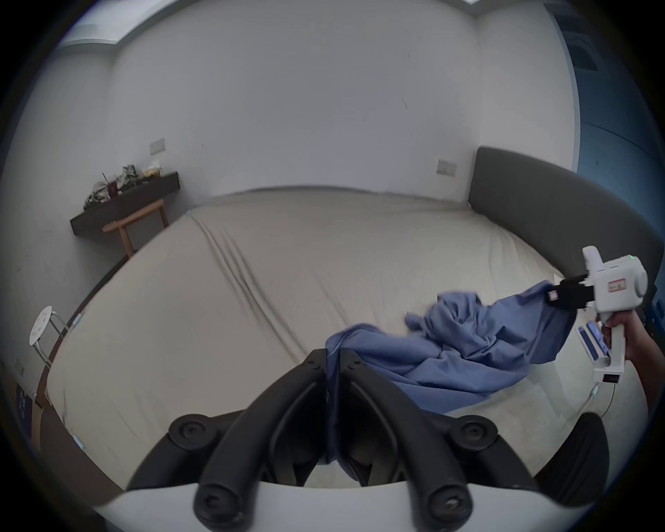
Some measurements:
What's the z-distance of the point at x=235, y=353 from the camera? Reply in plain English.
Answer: 294 millimetres from the camera.
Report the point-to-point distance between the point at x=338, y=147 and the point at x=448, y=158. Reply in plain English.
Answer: Straight line: 841 millimetres.
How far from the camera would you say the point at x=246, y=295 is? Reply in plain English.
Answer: That's 415 millimetres.
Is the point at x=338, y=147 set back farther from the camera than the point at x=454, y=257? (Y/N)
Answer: Y.
